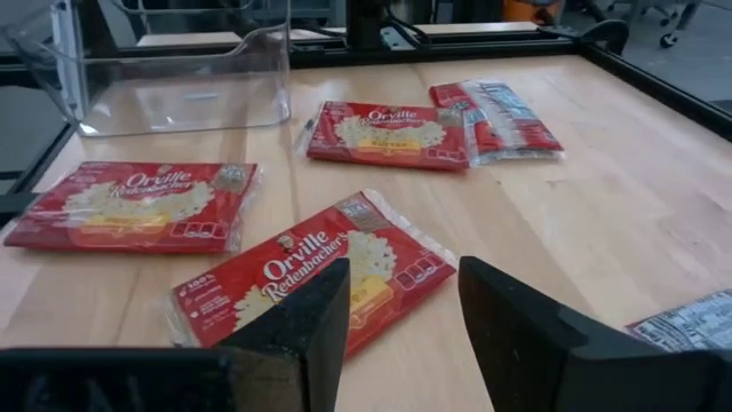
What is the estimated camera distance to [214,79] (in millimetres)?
379

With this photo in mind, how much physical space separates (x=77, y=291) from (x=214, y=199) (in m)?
0.108

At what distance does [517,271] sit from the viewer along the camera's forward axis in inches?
10.52

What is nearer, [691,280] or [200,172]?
[691,280]

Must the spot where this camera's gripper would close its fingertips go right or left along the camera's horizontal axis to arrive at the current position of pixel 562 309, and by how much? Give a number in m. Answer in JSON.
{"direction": "right", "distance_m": 0.027}

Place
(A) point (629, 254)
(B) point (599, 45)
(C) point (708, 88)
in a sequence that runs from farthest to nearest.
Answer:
1. (C) point (708, 88)
2. (B) point (599, 45)
3. (A) point (629, 254)

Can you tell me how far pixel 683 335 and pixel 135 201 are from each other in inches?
15.31

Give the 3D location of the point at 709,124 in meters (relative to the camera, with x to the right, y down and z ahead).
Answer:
(0.407, -0.099, 0.435)

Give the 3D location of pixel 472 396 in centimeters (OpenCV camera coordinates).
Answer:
(5.8, 10.4, 20.2)

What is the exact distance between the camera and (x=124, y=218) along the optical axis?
0.279 metres

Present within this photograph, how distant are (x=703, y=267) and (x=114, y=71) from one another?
53.1 cm

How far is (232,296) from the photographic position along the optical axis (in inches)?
9.05

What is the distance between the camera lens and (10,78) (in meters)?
0.477

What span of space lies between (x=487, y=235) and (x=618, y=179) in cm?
16.4

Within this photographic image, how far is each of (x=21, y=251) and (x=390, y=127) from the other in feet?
1.064

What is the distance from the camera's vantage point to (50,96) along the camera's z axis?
36.2 cm

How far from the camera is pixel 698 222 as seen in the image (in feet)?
1.017

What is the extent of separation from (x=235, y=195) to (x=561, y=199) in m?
0.283

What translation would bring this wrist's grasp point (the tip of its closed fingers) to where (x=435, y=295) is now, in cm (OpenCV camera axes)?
(3.5, 4.1, 14.1)

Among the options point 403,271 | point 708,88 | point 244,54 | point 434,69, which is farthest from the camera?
point 708,88

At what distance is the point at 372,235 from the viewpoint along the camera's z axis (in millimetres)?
272

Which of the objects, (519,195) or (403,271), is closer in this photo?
(403,271)

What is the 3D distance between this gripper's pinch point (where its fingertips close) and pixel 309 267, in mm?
150

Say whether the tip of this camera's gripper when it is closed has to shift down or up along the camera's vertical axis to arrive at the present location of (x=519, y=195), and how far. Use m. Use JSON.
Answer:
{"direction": "up", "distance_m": 0.030}

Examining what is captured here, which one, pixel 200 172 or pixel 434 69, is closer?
pixel 200 172

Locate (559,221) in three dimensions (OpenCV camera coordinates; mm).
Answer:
(161, 12, 307)

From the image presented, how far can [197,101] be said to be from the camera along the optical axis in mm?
388
